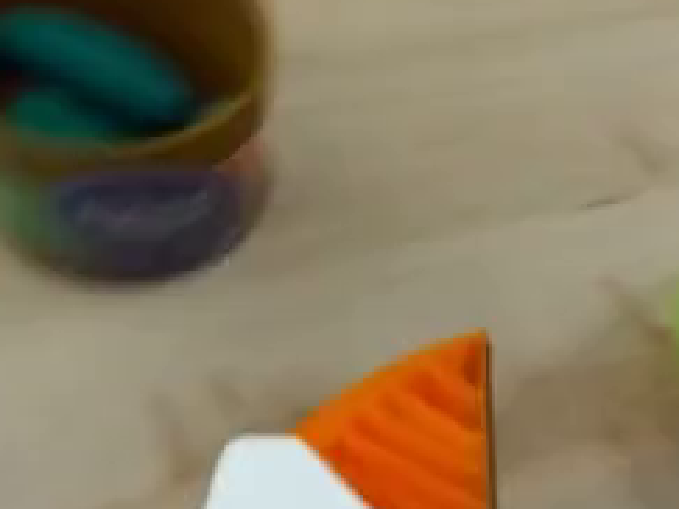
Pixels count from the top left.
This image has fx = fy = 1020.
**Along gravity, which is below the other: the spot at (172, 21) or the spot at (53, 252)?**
The spot at (53, 252).

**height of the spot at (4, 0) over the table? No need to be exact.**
About 8 cm.

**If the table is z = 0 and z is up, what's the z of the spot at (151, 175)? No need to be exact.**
About 8 cm.

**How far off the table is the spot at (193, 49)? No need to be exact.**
About 6 cm.

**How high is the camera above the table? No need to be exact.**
About 39 cm.

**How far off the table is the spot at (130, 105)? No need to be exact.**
About 7 cm.

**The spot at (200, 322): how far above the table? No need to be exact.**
About 0 cm.

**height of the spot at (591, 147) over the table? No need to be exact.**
About 0 cm.

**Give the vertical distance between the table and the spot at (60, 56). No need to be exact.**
About 8 cm.

